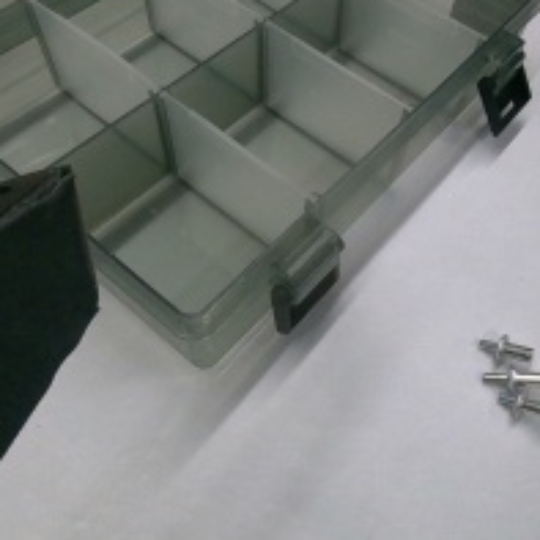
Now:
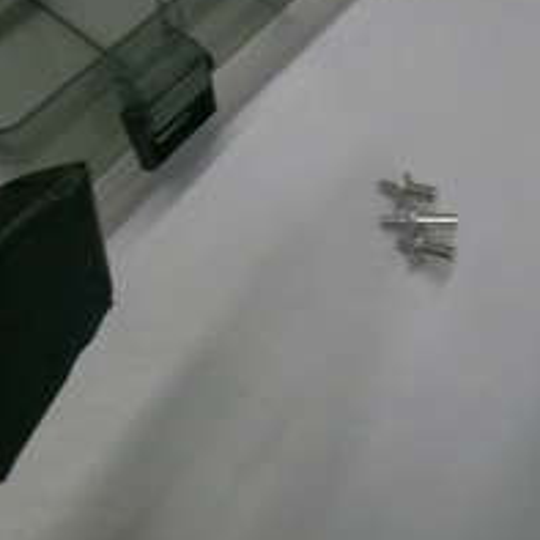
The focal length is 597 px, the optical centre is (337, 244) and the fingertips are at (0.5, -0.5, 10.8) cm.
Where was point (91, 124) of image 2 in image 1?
[250, 304]
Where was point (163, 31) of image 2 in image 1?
[305, 223]
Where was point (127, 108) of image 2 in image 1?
[276, 286]
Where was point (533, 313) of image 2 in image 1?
out of view
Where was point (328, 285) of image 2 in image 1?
[439, 438]
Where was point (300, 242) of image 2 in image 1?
[412, 397]
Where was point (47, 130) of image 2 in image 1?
[221, 313]
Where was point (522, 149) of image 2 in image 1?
out of view
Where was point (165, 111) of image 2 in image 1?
[306, 287]
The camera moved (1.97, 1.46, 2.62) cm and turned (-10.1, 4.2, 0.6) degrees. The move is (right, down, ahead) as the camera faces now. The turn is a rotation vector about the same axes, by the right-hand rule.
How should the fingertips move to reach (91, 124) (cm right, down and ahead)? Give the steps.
Match in image 1: (250, 304)
Lens distortion: small
With the camera's turn undone = (250, 304) rotated by (10.1, -4.2, -0.6) degrees = (205, 200)
Shift in x = 205 − 91 = 114 px
Pixels from centre = 205 − 337 = -132 px
Depth = (focal length × move right − pixels from centre × move ahead) / shift = (597 × 1.97 − (-132) × 2.62) / 114 = (1176.09 − (-345.84)) / 114 = 1521.93 / 114 = 13.4 cm
Right of the camera = (x − centre x) × depth / focal length = (91 − 337) × 13.4 / 597 = -5.5 cm
Down from the camera = (y − centre y) × depth / focal length = (124 − 244) × 13.4 / 597 = -2.7 cm
Offset = (right, down, depth) − fingertips = (-5.5, -2.7, 13.4) − (0.5, -0.5, 10.8) = (-6.0, -2.2, 2.6) cm
If I closed now, would that point be between the fingertips? no
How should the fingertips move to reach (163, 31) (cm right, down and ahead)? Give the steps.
Match in image 1: (305, 223)
Lens distortion: small
With the camera's turn undone = (305, 223) rotated by (10.1, -4.2, -0.6) degrees = (259, 116)
Shift in x = 259 − 163 = 96 px
Pixels from centre = 259 − 337 = -78 px
Depth = (focal length × move right − pixels from centre × move ahead) / shift = (597 × 1.97 − (-78) × 2.62) / 96 = (1176.09 − (-204.36)) / 96 = 1380.45 / 96 = 14.4 cm
Right of the camera = (x − centre x) × depth / focal length = (163 − 337) × 14.4 / 597 = -4.2 cm
Down from the camera = (y − centre y) × depth / focal length = (31 − 244) × 14.4 / 597 = -5.1 cm
Offset = (right, down, depth) − fingertips = (-4.2, -5.1, 14.4) − (0.5, -0.5, 10.8) = (-4.7, -4.6, 3.6) cm
If I closed now, would that point be between the fingertips? no
